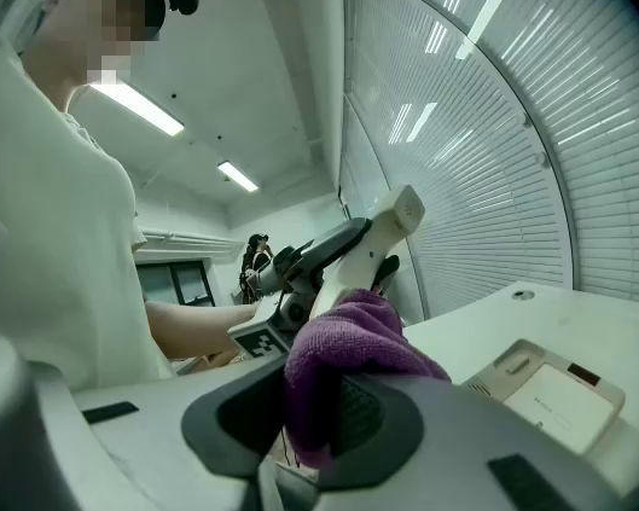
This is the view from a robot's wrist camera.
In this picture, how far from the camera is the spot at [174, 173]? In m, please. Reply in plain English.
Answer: The depth of the spot at [174, 173] is 2.71 meters.
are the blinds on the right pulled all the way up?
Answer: No, the blinds are down and covering the glass.
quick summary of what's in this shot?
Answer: A gripper holds a purple cloth near a white table, with a person in a light top on the left, another handheld gripper-like device in the middle, and glass with blinds on the right.
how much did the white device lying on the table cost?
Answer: Can't tell from a photo.
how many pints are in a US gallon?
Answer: There are 8 pints in a US gallon.
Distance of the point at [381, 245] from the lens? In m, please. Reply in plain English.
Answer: Looking through the camera, the point at [381, 245] is about 0.19 meters away.
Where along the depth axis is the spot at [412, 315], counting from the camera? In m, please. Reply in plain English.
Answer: The spot at [412, 315] is at a depth of 1.67 meters.
